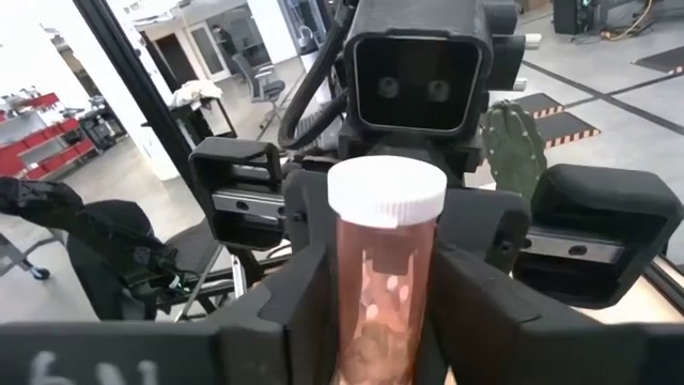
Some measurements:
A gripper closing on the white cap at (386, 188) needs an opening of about 2.7 centimetres.
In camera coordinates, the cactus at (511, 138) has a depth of 41.1 centimetres.
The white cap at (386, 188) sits 7.8 centimetres from the camera.
